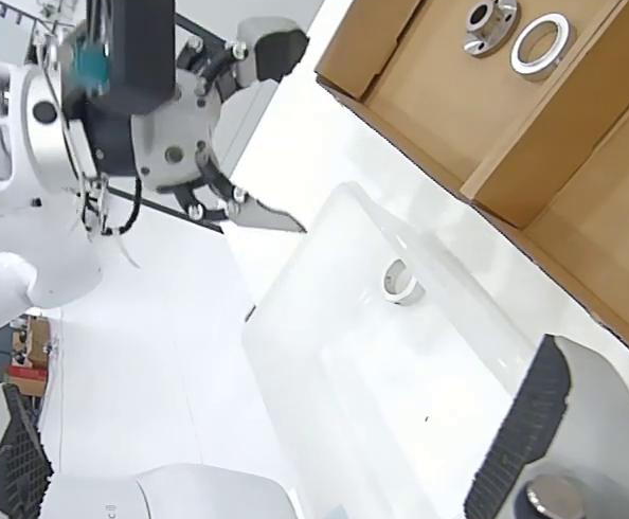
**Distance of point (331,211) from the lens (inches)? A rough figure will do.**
I'd estimate 18 inches.

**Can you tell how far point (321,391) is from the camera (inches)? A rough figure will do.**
21 inches.

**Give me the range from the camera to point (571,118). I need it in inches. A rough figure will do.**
Point (571,118) sits about 15 inches away.

